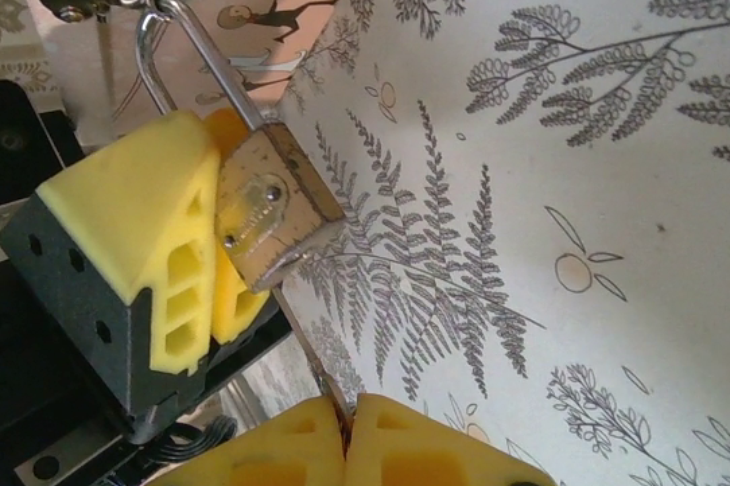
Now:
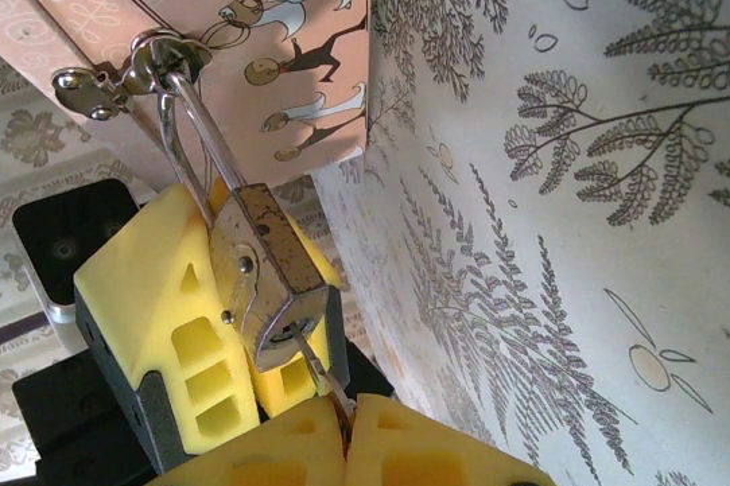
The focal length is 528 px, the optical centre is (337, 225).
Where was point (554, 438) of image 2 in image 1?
[443, 364]
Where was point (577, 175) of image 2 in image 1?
[545, 103]
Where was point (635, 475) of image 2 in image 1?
[528, 378]
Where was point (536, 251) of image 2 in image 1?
[476, 180]
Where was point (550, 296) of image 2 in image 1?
[480, 223]
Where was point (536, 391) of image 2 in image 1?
[435, 321]
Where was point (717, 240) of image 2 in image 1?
[673, 148]
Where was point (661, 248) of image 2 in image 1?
[617, 161]
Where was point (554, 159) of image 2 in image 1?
[523, 89]
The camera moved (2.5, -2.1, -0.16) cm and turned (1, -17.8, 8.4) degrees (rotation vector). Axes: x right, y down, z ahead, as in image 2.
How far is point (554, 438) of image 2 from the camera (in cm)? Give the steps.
Same point in image 1: (443, 364)
Lens distortion: small
Without the rotation = (443, 364) rotated by (-1, 17.8, -8.4) degrees = (656, 360)
Disparity in x = 656 - 554 = 102 px
Pixels from centre = 656 - 337 = 319 px
Depth = (focal length × move right - pixels from centre × move ahead) / disparity = (528 × 2.5 - 319 × (-0.16)) / 102 = (1320 - (-51.04)) / 102 = 1371.04 / 102 = 13.4 cm
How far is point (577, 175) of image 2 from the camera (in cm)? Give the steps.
Same point in image 1: (545, 103)
Lens distortion: small
Without the rotation = (545, 103) rotated by (-1, 17.8, -8.4) degrees = (741, 42)
Disparity in x = 741 - 577 = 164 px
Pixels from centre = 741 - 337 = 404 px
Depth = (focal length × move right - pixels from centre × move ahead) / disparity = (528 × 2.5 - 404 × (-0.16)) / 164 = (1320 - (-64.64)) / 164 = 1384.64 / 164 = 8.4 cm
